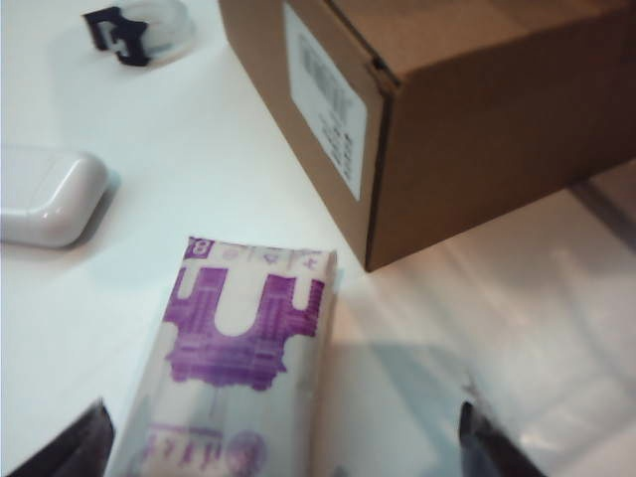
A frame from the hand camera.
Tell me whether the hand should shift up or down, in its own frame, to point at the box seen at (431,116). Up.
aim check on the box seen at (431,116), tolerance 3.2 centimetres No.
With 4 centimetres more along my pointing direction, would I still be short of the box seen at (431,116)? Yes.
